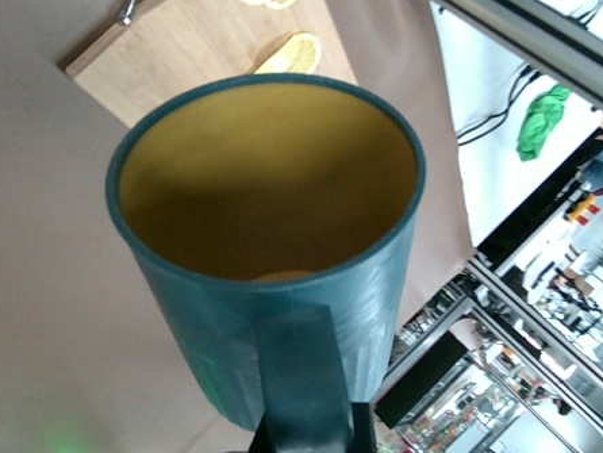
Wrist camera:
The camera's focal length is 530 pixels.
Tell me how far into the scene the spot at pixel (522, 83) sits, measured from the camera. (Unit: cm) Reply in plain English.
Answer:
Seen from the camera, the spot at pixel (522, 83) lies at a depth of 106.6 cm.
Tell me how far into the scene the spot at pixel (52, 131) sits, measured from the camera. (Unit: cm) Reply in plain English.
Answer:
Seen from the camera, the spot at pixel (52, 131) lies at a depth of 49.5 cm.
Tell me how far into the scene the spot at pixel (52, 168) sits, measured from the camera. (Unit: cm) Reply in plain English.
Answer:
Seen from the camera, the spot at pixel (52, 168) lies at a depth of 51.8 cm.
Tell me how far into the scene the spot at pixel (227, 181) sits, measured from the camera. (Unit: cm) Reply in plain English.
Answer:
Seen from the camera, the spot at pixel (227, 181) lies at a depth of 17.6 cm.
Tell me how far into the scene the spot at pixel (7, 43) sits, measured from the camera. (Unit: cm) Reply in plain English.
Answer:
Seen from the camera, the spot at pixel (7, 43) lies at a depth of 42.6 cm.
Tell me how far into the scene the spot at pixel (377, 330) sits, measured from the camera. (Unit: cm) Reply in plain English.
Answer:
Seen from the camera, the spot at pixel (377, 330) lies at a depth of 14.1 cm.
